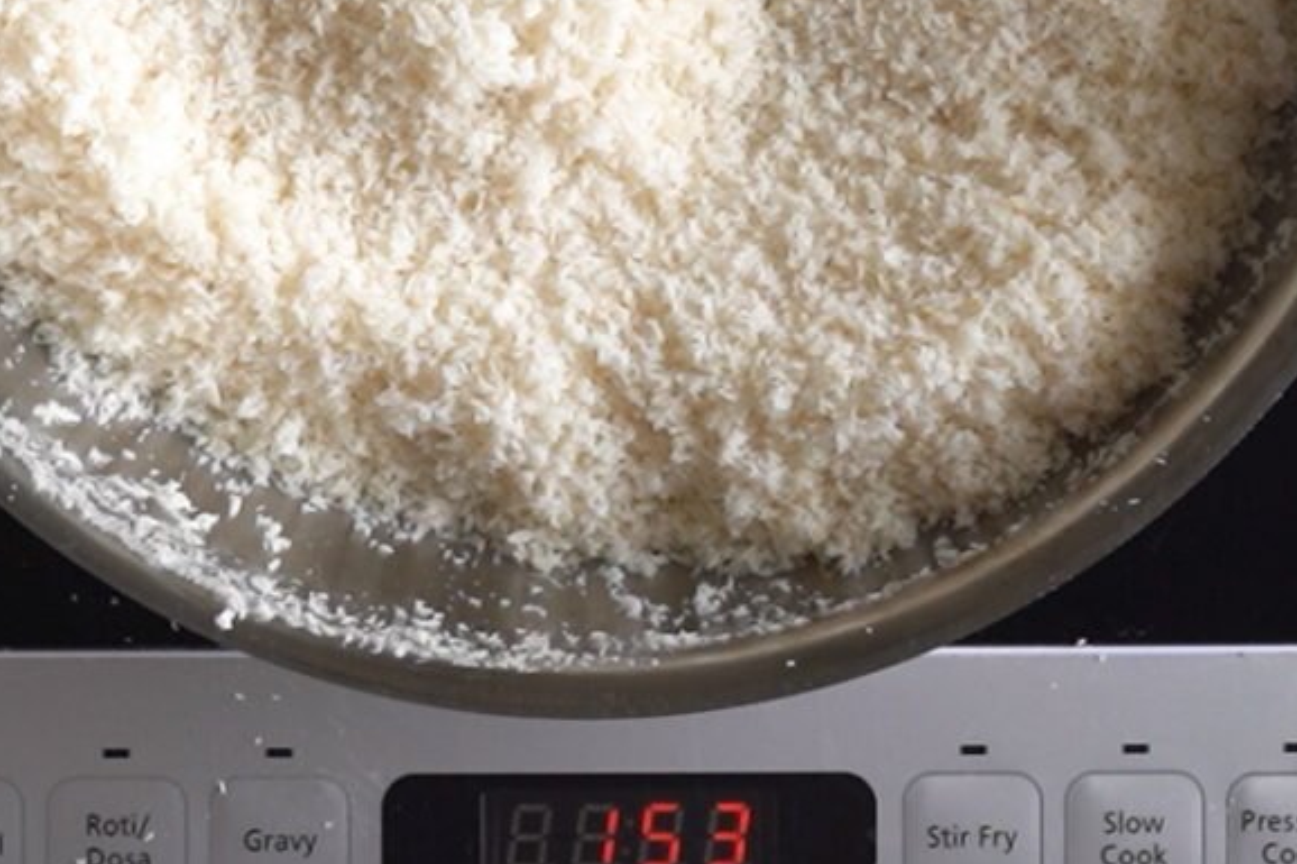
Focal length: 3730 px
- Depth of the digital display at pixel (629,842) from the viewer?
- about 587mm
